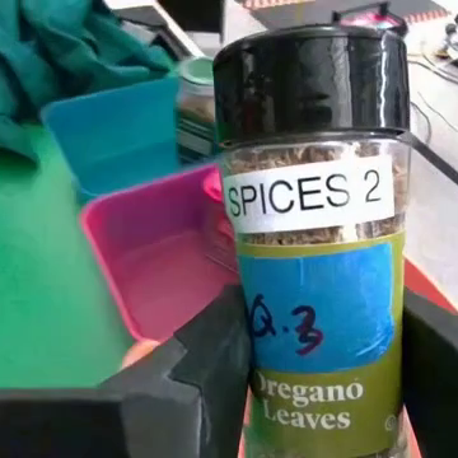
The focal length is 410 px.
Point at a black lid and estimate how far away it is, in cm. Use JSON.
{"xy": [309, 78], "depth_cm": 7.6}
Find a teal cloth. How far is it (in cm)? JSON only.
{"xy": [36, 51], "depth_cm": 42.9}
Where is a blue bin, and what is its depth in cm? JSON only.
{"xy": [112, 126], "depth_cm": 40.5}
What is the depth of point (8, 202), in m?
0.37
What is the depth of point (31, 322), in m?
0.30
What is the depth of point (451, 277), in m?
1.51
